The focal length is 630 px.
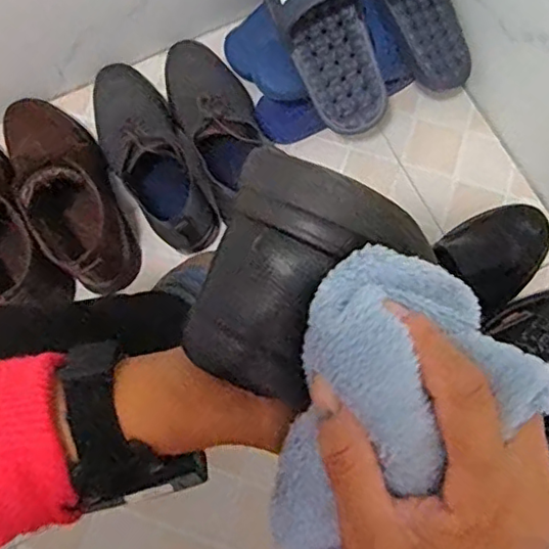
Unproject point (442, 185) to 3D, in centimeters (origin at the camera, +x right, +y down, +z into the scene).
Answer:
(22.2, -11.9, 81.8)

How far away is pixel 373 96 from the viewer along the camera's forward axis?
72.2 cm

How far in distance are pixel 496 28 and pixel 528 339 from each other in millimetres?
399

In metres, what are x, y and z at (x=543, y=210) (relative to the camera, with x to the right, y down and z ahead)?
(0.338, -0.083, 0.784)

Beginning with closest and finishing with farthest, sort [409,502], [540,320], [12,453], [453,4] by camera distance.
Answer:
[409,502] < [12,453] < [540,320] < [453,4]

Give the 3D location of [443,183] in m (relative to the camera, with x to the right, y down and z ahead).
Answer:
(0.223, -0.122, 0.819)

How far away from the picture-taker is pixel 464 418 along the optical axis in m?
0.221

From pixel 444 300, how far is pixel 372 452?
6.4 cm

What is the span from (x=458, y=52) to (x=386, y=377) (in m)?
0.656

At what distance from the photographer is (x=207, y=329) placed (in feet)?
0.889

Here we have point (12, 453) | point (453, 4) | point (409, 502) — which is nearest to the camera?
point (409, 502)

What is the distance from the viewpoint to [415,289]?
0.247 m

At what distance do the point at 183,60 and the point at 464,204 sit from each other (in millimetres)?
432

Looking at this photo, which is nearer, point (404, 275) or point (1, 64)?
point (404, 275)

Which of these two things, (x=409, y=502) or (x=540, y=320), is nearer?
(x=409, y=502)

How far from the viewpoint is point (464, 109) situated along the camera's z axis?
0.835 m

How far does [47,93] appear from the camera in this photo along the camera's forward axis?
0.835m

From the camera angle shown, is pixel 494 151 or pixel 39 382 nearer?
pixel 39 382

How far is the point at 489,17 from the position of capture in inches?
30.37

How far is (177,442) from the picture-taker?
282mm

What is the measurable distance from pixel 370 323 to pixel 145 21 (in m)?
0.685

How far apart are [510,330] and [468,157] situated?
24.7 centimetres

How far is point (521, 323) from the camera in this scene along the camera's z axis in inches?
27.71
